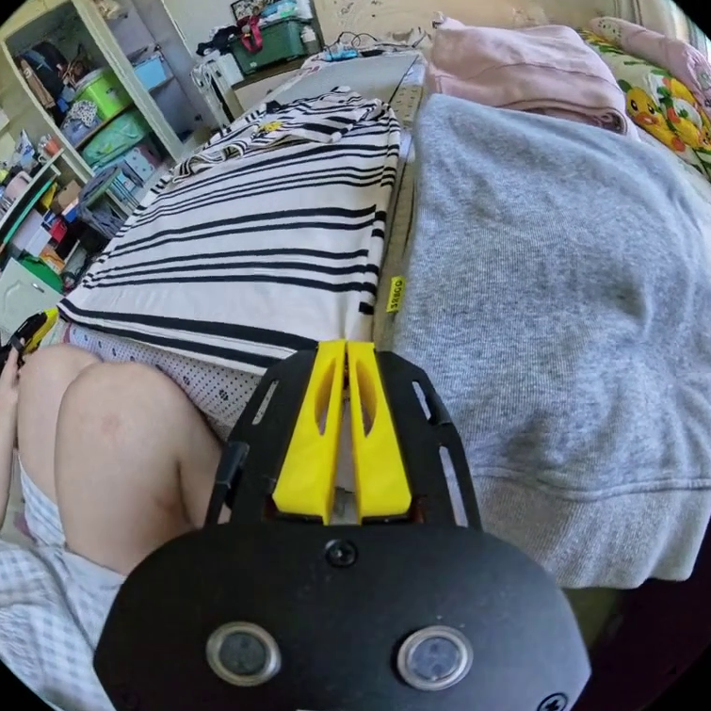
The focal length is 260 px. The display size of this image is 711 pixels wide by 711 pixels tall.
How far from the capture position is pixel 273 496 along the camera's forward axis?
61 millimetres

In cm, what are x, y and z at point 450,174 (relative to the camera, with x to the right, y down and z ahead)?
(10.0, -18.6, 22.7)

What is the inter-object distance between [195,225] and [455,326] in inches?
18.58

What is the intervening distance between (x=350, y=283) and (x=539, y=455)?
8.55 inches

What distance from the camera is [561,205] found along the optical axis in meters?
0.17

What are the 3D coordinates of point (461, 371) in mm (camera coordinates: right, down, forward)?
(76, 12, 181)

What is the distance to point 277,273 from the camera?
29.4 centimetres

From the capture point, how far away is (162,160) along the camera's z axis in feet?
6.42

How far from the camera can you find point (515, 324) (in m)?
0.18

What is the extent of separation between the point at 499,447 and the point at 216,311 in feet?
1.07

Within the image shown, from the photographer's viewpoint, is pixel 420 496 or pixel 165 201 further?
pixel 165 201

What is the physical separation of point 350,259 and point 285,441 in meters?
0.23

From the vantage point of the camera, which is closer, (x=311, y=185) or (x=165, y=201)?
(x=311, y=185)

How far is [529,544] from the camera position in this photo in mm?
141

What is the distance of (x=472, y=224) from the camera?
20.9cm

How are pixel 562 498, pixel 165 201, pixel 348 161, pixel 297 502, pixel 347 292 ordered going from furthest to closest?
pixel 165 201 > pixel 348 161 > pixel 347 292 > pixel 562 498 > pixel 297 502

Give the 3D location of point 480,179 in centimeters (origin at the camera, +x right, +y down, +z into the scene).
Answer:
(12.8, -17.5, 21.5)

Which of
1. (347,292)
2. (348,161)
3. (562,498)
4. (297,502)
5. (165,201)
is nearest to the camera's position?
(297,502)

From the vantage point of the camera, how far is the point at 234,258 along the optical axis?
0.33 metres

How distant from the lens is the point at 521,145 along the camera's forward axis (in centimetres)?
20.0

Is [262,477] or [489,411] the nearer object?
[262,477]

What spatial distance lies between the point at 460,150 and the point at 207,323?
0.36 m

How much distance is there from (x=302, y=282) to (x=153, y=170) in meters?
3.25
